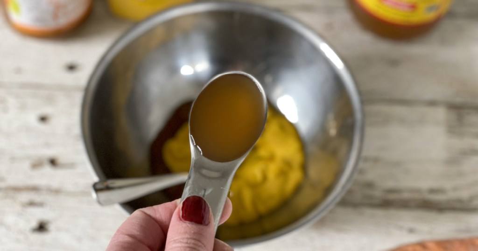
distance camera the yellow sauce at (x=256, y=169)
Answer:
Estimated at 48.7 cm.
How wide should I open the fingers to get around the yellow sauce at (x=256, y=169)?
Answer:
Roughly 9.6 cm.
